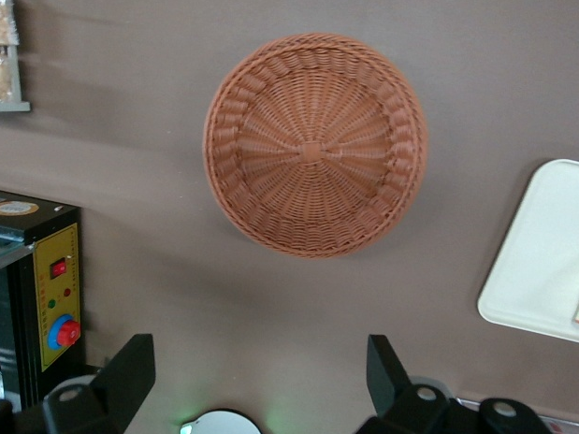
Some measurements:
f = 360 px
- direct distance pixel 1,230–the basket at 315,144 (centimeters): 44.4
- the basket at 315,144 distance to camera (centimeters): 51.4
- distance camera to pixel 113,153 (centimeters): 56.7
